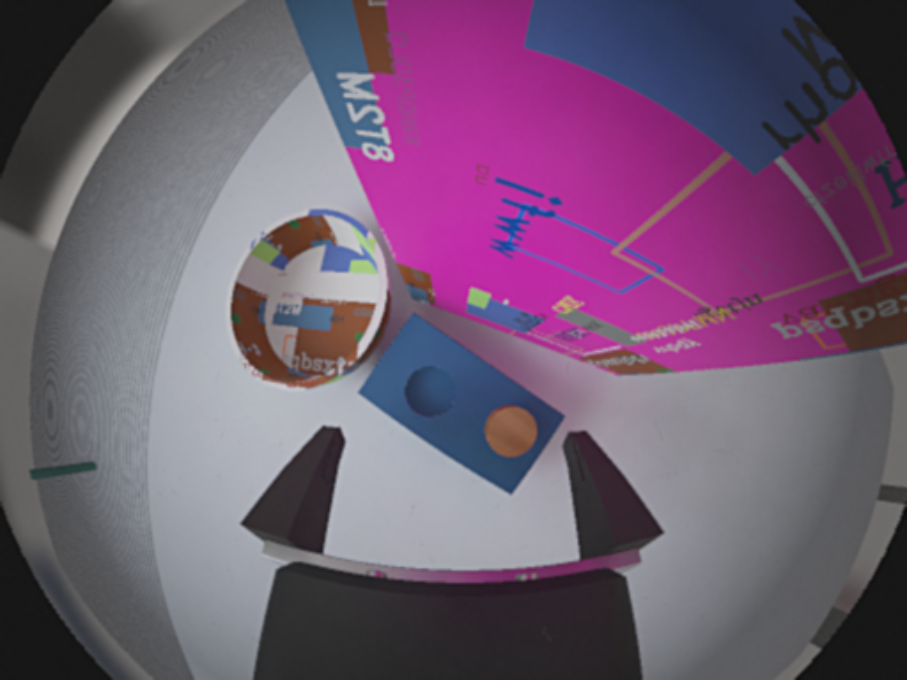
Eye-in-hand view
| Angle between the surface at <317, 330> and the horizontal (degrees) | 0 |
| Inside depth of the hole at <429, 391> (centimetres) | 0.5 |
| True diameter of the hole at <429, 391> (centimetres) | 2.3 |
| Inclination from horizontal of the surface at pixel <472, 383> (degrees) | 0 |
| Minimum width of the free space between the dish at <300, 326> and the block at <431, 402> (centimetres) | 0.7 |
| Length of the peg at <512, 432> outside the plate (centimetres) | 0.9 |
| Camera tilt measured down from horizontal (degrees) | 82 |
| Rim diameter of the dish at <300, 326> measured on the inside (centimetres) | 8.8 |
